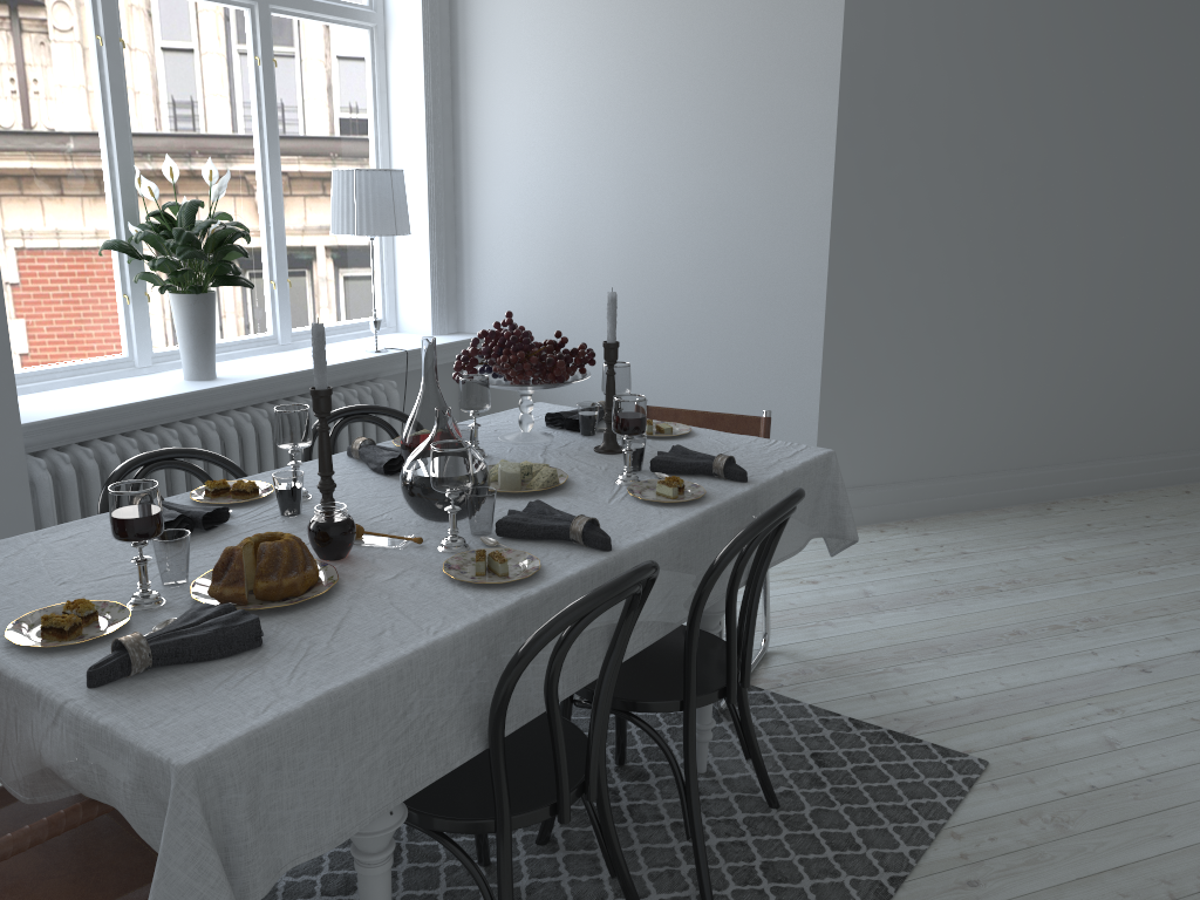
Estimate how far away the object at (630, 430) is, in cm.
251.6
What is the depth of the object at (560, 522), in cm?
216.0
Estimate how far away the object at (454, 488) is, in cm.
204.9
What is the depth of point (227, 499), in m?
2.392
